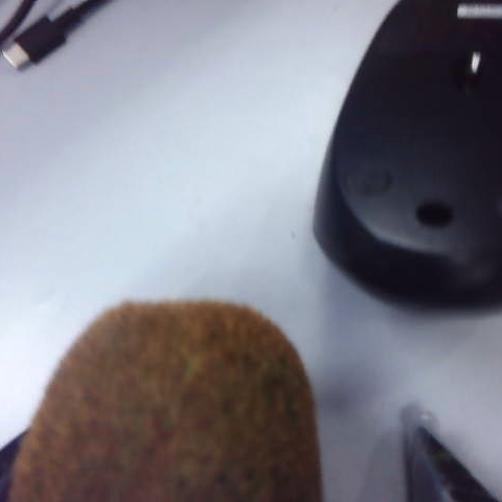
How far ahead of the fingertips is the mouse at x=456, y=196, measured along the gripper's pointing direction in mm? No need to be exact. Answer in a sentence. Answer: That'd be 18 mm.
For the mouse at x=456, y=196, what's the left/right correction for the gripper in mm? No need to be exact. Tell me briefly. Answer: Around 42 mm right.
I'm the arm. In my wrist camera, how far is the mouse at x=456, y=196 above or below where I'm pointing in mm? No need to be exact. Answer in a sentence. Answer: It's 45 mm up.
